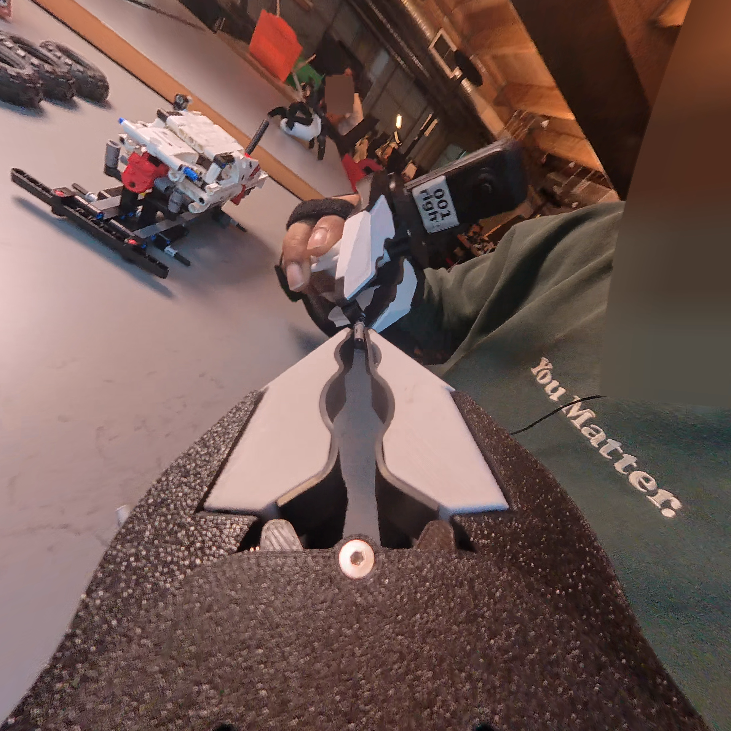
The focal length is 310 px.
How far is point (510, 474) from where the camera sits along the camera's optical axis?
7.1 centimetres

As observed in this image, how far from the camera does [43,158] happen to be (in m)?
0.242

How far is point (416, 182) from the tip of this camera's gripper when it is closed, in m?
0.171

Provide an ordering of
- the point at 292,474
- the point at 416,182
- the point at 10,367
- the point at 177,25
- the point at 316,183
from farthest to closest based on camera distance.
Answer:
1. the point at 177,25
2. the point at 316,183
3. the point at 416,182
4. the point at 10,367
5. the point at 292,474

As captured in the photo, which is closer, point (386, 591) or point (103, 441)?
point (386, 591)

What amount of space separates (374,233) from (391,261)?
43 millimetres

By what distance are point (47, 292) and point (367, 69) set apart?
656.3 centimetres

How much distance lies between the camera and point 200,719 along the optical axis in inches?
1.46

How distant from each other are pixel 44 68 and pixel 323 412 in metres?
0.445

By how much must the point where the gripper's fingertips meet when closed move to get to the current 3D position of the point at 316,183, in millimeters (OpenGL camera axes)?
(-102, 369, -494)

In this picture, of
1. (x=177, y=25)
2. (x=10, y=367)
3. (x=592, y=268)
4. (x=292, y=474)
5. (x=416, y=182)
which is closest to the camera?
(x=292, y=474)

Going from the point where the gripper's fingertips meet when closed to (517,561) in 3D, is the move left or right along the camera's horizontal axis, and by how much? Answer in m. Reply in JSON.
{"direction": "right", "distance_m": 0.028}

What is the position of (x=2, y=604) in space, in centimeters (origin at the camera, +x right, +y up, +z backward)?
(-12.0, -7.9, -10.1)

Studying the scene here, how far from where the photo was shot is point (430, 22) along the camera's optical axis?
4.653 m

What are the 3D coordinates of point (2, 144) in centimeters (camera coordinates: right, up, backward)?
(-26.6, 16.2, -22.5)

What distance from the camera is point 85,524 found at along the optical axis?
125 mm

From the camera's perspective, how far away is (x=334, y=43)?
438.6cm

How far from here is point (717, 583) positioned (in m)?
0.155

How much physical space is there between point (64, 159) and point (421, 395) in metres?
0.362

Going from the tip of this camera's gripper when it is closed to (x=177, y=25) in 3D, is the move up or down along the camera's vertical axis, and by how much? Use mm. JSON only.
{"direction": "up", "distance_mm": 887}

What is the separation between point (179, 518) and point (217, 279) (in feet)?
0.876

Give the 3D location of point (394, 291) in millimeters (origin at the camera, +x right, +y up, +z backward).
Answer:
(17, 45, -185)

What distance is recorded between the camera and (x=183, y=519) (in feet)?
0.202

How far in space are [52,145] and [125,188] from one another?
0.102 meters

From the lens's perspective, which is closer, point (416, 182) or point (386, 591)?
point (386, 591)

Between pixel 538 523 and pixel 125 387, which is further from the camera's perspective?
pixel 125 387

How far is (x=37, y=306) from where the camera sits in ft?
0.552
